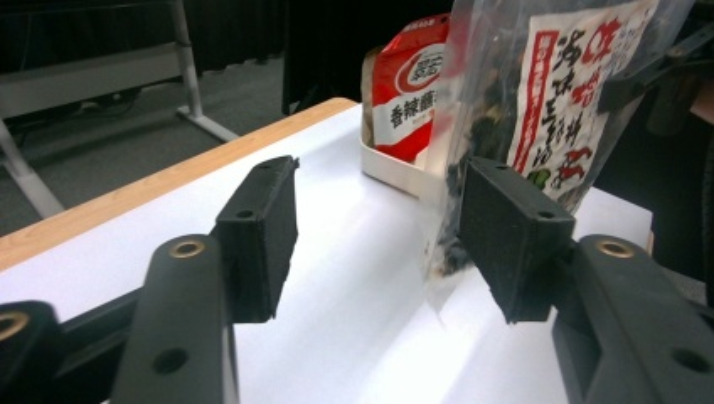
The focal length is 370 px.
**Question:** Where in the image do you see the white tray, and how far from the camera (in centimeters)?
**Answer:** (x=396, y=169), 48.1cm

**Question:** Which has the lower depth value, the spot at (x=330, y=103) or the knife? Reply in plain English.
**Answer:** No knife in view, so I can't say.

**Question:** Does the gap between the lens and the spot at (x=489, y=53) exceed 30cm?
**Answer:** No

